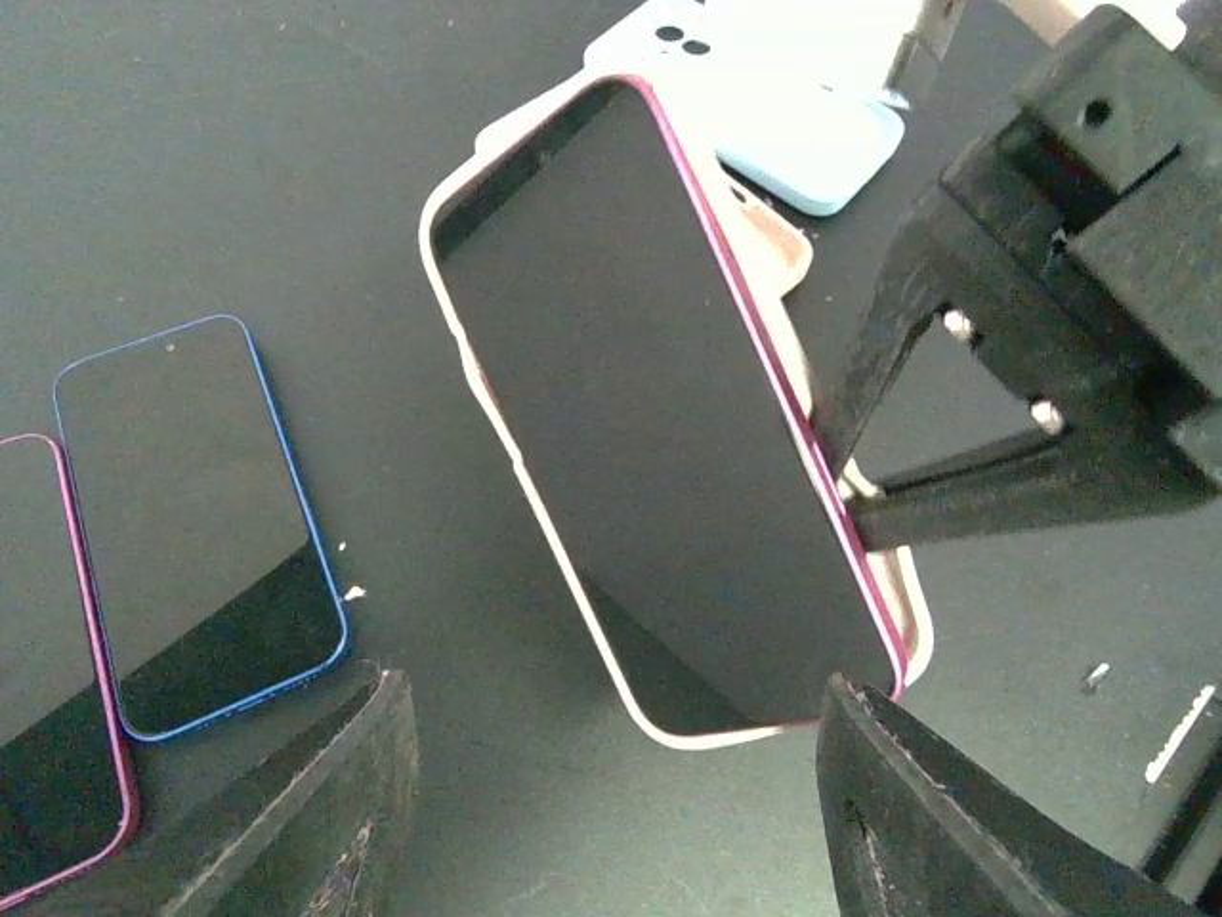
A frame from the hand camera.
1. Give the true size of the slim pink-rimmed phone at (625,362) along its longest axis. [centimeters]
14.2 cm
2. How much distance separates the camera from the slim pink-rimmed phone at (625,362) (centimeters)?
16.2 cm
